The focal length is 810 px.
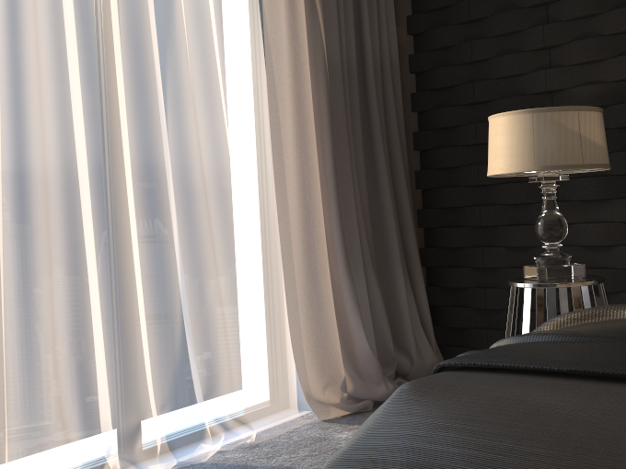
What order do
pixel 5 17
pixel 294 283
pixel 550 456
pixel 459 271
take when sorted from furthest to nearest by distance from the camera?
pixel 459 271 → pixel 294 283 → pixel 5 17 → pixel 550 456

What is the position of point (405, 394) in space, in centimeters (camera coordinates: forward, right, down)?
(155, 18, 30)

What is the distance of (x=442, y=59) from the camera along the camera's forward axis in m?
3.99

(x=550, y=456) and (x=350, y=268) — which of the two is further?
(x=350, y=268)

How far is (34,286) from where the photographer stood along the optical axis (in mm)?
2593

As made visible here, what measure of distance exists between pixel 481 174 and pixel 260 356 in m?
1.35

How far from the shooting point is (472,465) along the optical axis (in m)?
1.29

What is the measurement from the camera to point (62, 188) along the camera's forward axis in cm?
268

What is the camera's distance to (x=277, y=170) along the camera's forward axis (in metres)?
3.49

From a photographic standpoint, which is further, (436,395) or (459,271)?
(459,271)

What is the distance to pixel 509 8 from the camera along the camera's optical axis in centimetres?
368

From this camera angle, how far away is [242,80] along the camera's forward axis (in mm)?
3343

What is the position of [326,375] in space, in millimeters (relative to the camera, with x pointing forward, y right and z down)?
(3628, 61, 626)

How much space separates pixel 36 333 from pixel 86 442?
421 mm

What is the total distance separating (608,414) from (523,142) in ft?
5.74

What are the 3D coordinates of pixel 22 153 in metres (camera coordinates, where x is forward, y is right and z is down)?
(2.58, -0.89, -0.25)

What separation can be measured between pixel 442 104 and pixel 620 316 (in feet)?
7.69

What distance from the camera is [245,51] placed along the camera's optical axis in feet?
11.0

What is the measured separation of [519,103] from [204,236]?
61.7 inches

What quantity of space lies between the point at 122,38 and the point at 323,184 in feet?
3.65

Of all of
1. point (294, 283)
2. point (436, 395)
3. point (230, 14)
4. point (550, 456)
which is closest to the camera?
point (550, 456)

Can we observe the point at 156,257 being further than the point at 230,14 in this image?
No

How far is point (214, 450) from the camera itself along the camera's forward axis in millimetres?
3130
